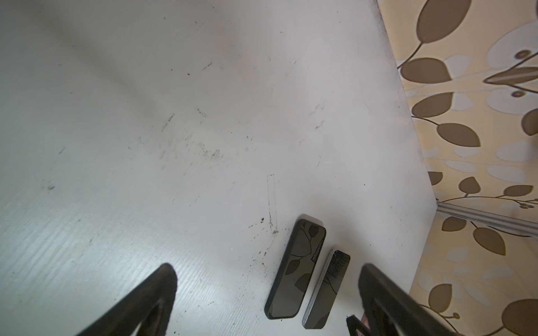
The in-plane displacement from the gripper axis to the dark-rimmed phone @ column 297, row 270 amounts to 50 mm right and 194 mm down.
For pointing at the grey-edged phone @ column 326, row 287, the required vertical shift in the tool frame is down.
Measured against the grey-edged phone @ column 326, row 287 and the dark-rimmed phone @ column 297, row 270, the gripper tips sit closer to the dark-rimmed phone.
